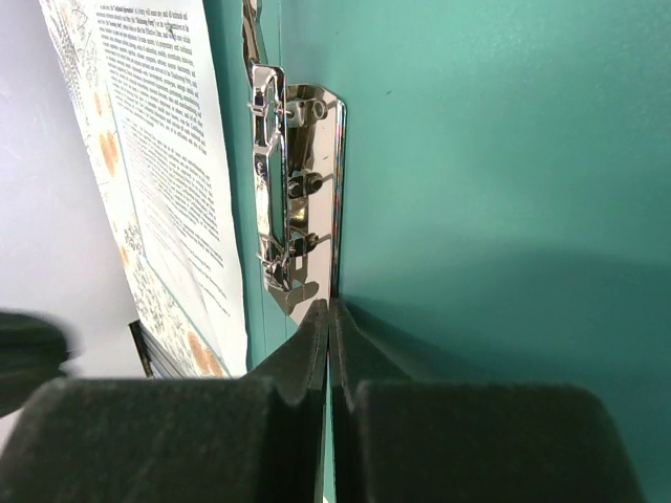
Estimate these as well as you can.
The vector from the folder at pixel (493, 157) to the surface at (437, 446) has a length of 2.5in.
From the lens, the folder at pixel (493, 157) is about 3.1in away.
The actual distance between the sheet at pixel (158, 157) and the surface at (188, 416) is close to 10.2in.
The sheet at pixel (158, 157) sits 10.2in from the camera.
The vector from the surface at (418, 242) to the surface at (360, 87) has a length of 1.6in.
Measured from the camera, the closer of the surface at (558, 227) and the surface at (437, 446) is the surface at (437, 446).
